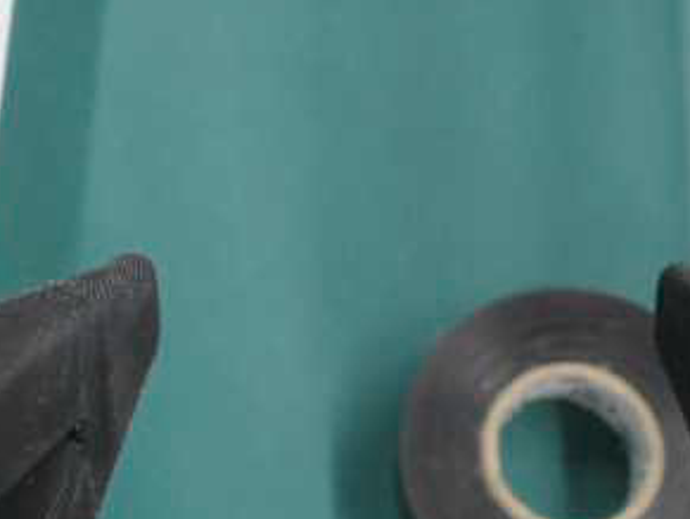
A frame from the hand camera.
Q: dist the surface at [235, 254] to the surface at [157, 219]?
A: 19 millimetres
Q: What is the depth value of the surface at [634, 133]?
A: 346 millimetres
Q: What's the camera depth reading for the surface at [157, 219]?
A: 334 millimetres
